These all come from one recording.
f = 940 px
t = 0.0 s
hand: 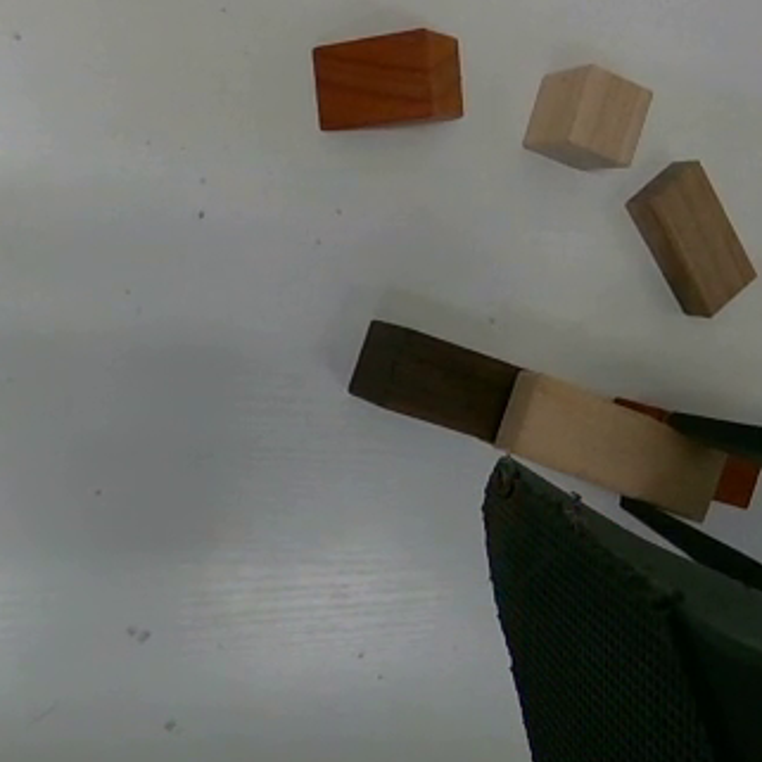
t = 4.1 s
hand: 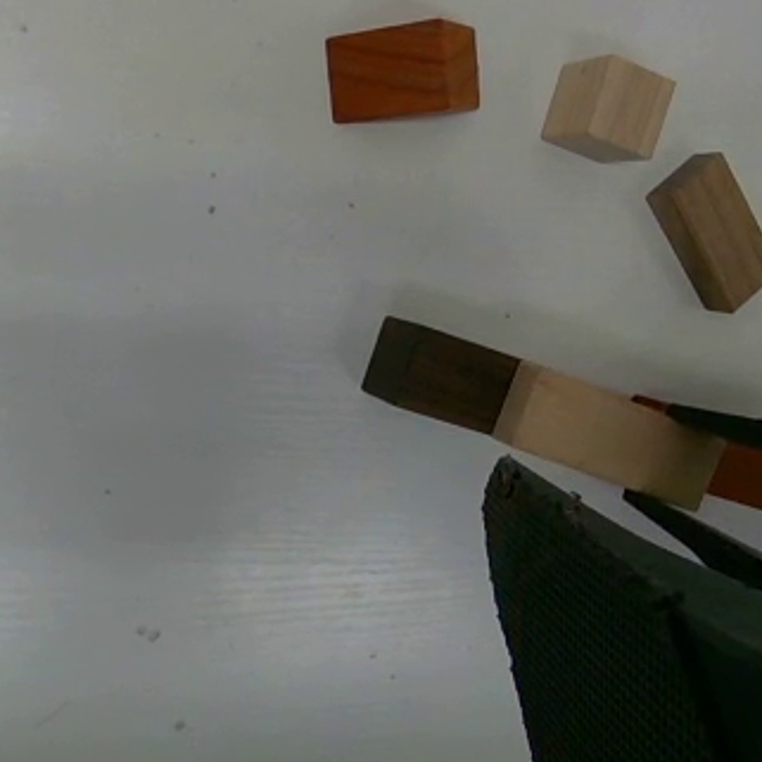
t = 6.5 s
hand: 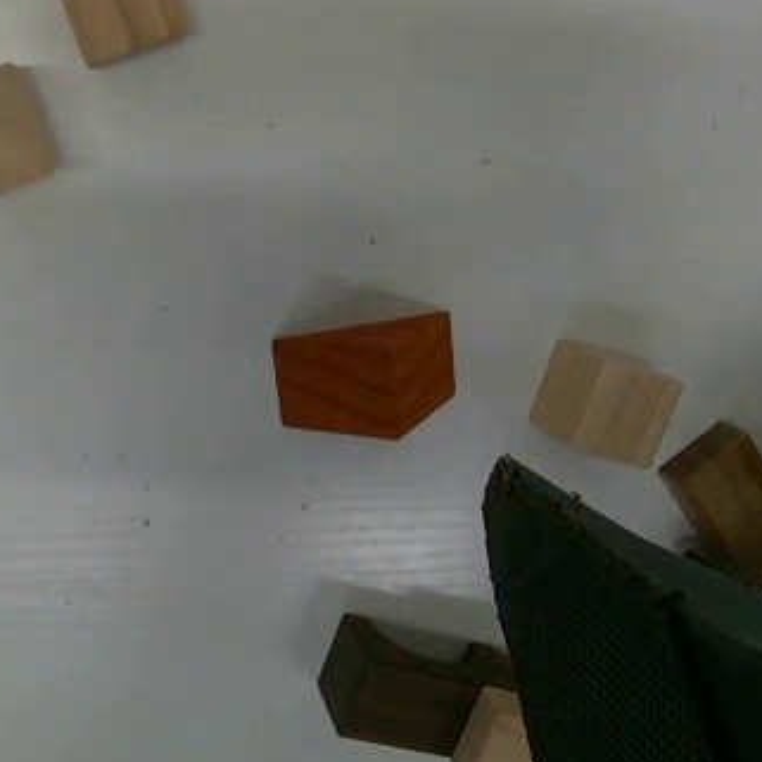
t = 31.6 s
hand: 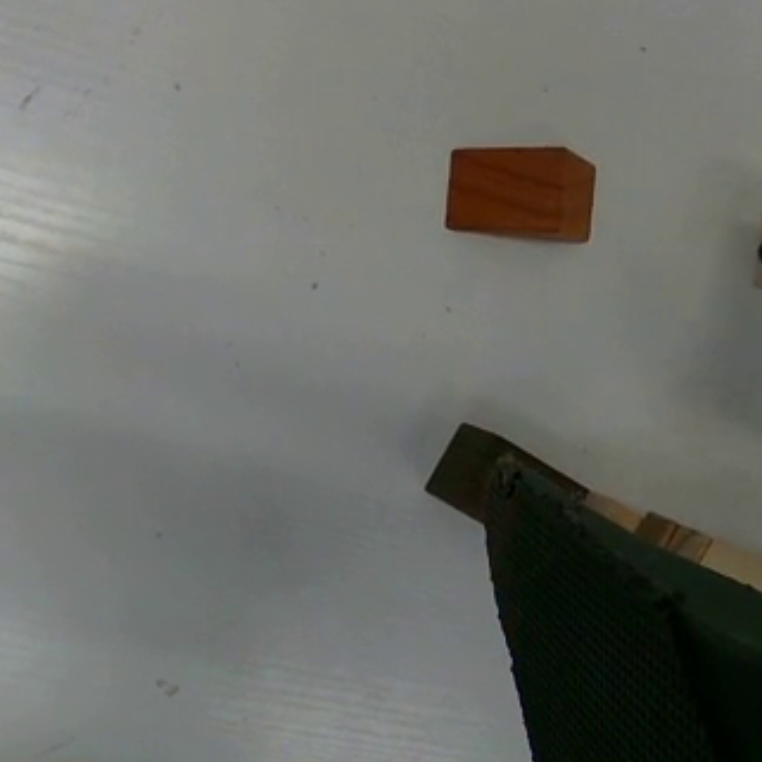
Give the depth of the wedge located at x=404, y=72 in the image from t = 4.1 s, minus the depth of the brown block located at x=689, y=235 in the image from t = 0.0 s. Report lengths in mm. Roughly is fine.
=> -62
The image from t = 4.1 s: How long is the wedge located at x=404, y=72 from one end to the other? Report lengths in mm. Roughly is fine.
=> 54
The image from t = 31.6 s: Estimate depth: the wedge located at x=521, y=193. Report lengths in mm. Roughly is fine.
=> 327
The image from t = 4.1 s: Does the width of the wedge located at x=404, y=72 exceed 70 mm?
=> no
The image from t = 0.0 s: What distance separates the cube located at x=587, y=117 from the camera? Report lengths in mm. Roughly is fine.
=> 336
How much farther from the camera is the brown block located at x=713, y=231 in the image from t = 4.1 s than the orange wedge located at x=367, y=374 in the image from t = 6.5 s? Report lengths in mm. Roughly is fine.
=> 91
